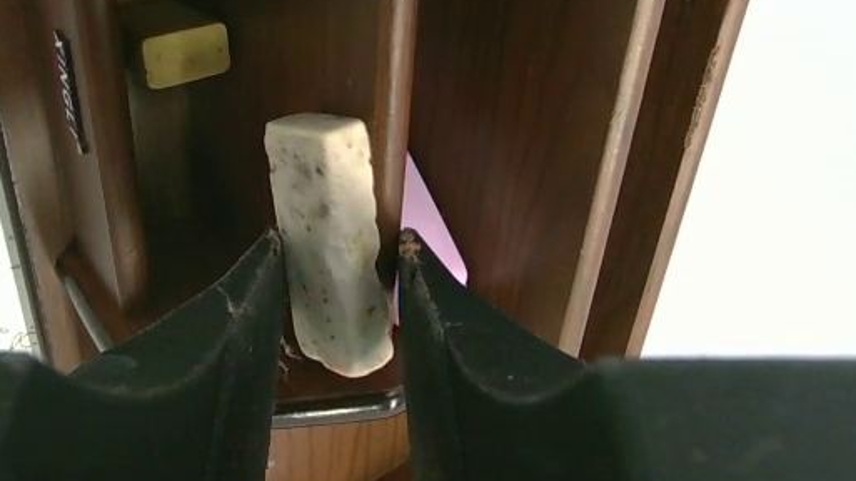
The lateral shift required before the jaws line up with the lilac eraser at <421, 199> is 2.0 cm right.
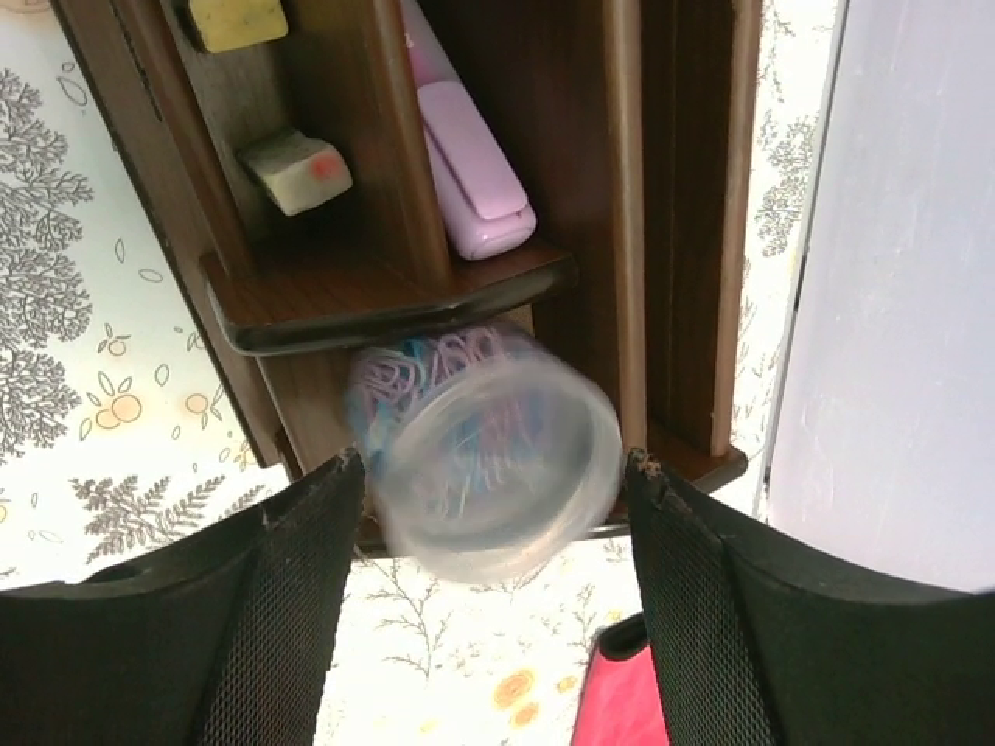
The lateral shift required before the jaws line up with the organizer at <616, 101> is 2.6 cm right.
